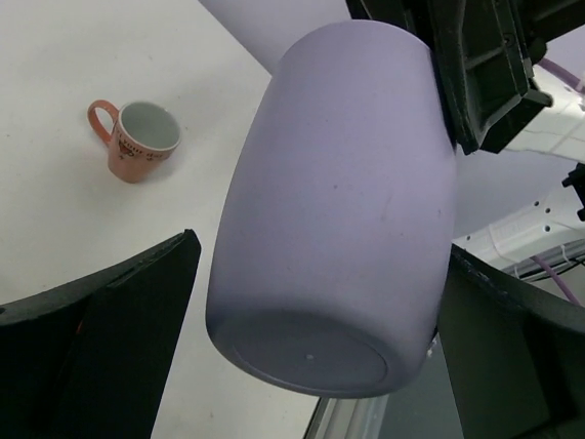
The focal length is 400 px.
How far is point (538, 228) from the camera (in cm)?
47.1
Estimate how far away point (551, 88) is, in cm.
31.0
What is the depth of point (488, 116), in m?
0.16
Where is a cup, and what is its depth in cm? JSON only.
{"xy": [141, 149], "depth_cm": 42.5}
